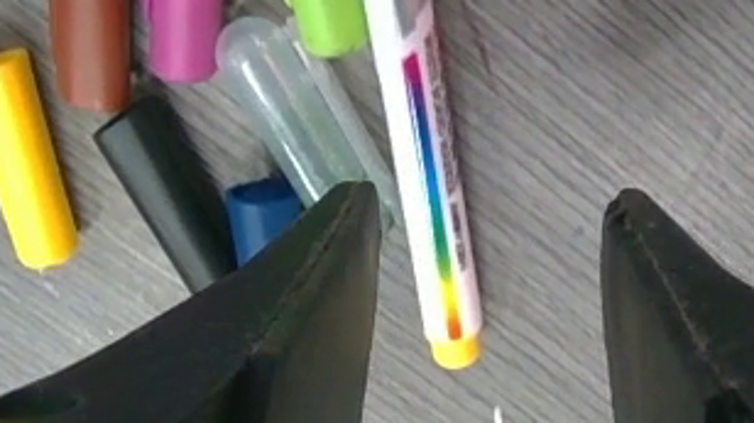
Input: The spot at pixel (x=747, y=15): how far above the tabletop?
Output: About 0.0 in.
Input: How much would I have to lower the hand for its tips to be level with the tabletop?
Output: About 1.1 in.
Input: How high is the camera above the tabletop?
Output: About 5.9 in.
